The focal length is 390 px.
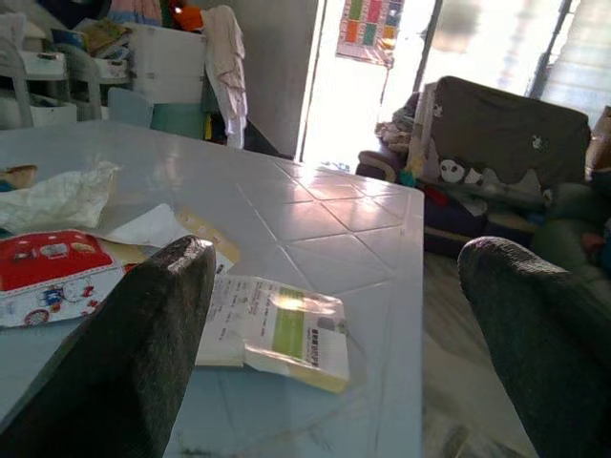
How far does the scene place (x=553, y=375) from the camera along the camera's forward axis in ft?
0.217

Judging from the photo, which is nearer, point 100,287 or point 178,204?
point 100,287

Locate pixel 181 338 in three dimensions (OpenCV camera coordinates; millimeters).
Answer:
(-25, 22, 75)

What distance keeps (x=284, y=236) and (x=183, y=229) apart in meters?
0.116

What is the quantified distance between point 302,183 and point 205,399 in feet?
1.535

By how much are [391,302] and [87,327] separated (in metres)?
0.311

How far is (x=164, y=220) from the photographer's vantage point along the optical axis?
0.390m

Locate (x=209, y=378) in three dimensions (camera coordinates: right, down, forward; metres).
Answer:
(-0.059, 0.093, 0.233)

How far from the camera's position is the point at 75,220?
369 mm

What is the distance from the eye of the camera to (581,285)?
7.2cm

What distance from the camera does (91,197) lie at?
1.249 ft

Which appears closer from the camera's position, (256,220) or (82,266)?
(82,266)

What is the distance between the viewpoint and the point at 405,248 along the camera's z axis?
0.467 m

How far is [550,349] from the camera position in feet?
0.219

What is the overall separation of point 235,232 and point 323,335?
192 millimetres

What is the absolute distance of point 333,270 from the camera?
0.388 m

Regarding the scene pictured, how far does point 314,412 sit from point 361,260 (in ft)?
0.709

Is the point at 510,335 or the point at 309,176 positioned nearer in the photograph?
the point at 510,335

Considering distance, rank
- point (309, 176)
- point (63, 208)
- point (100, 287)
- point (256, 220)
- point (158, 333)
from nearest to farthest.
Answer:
point (158, 333)
point (100, 287)
point (63, 208)
point (256, 220)
point (309, 176)

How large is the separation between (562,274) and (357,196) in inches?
22.30

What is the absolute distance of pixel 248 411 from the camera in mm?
217

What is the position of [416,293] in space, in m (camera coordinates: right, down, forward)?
(0.105, 0.067, 0.372)

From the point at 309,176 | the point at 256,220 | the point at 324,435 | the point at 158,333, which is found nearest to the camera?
the point at 158,333
